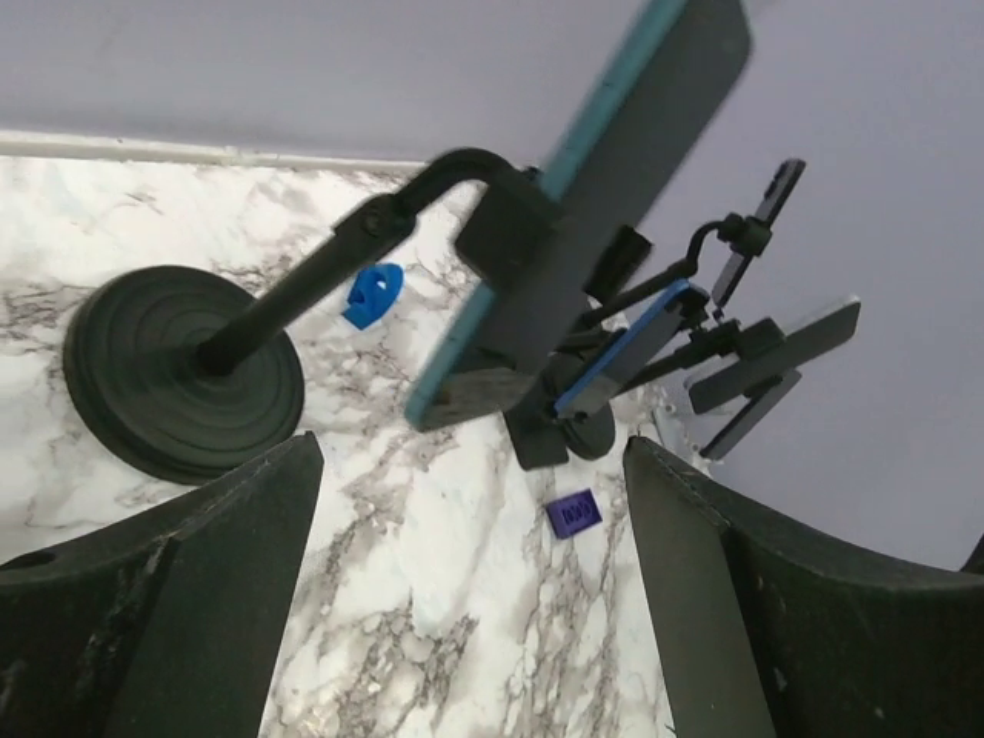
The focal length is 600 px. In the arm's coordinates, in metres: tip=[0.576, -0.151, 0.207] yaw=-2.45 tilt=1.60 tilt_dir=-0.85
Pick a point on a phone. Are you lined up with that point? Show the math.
Phone: pixel (678, 65)
Where the gripper would land if lowered vertically: (151, 625)
Gap right in the image ≈ -0.014 m (measured parallel to the ground, though from here the point appears right of the landing spot)
Gap up in the image ≈ 0.068 m
Image right, in the arm's axes = (cos(yaw), sin(yaw)) = (cos(-2.45), sin(-2.45)) = (-0.770, -0.638)
Image up, in the arm's axes = (-sin(yaw), cos(yaw)) = (0.638, -0.770)
Move = gap right * image right + gap up * image up = -0.014 * (-0.770, -0.638) + 0.068 * (0.638, -0.770) = (0.054, -0.043) m
Target = tip + move = (0.576, -0.151) + (0.054, -0.043) = (0.630, -0.194) m
Length of the move = sqrt(0.054^2 + (-0.043)^2) = 0.069 m
Lined up (within 0.02 m)? 0.069 >= 0.02, so no
